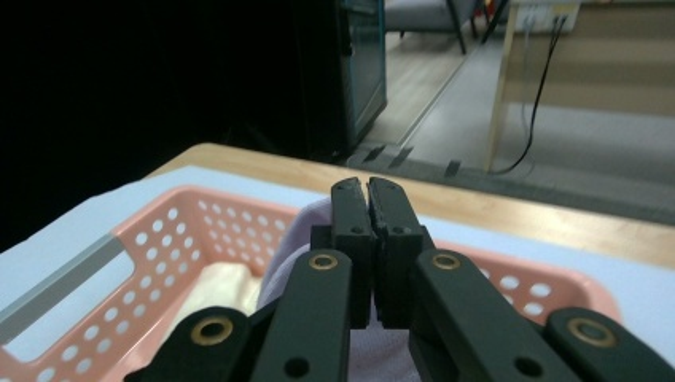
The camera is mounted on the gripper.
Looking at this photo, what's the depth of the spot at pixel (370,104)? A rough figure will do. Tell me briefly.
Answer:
I'd say 6 feet.
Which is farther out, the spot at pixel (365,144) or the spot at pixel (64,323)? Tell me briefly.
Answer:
It's the spot at pixel (365,144).
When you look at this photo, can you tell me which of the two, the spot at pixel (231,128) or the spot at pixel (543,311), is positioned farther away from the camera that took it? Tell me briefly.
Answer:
The spot at pixel (231,128) is further away.
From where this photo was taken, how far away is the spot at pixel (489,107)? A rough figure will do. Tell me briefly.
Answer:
The camera is 7 feet from the spot at pixel (489,107).
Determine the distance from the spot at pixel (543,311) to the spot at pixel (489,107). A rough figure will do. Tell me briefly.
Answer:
roughly 7 feet
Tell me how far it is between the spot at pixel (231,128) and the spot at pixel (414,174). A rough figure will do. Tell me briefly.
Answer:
Somewhere around 3 feet.
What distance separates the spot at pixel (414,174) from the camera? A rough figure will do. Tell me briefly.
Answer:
Depth: 5 feet.
